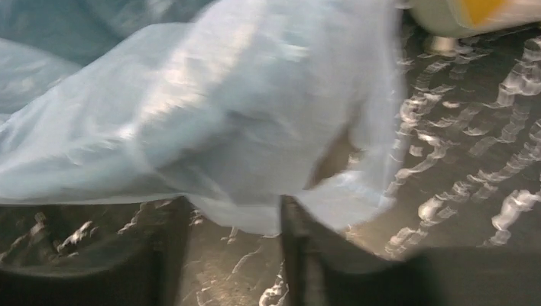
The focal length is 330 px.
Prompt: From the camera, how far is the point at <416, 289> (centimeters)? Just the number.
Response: 3.9

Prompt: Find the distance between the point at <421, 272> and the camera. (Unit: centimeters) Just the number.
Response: 3.9

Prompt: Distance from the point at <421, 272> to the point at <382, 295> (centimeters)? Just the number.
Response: 1.1

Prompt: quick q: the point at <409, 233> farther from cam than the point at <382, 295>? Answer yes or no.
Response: Yes

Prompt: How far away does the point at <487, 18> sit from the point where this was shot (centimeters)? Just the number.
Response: 29.0

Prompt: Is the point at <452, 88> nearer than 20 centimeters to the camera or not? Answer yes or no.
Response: No

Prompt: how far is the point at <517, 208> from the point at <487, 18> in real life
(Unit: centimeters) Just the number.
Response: 19.6

